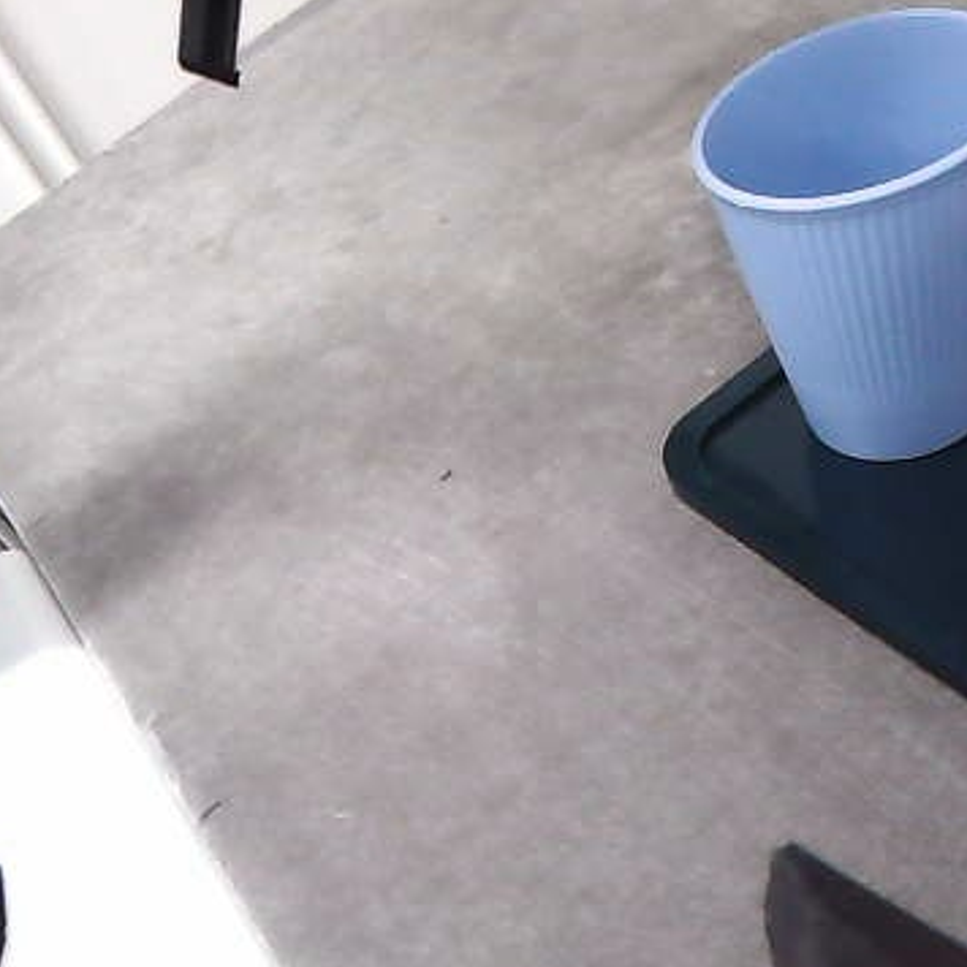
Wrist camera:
Lateral alignment with the cup: which direction should the gripper move?
right
Should the gripper be moved down or up in the picture so that it moves away from the cup?
down
Along the gripper's pointing axis, does a displacement of 50 cm bring the fingertips beyond the plane level with the cup?
yes
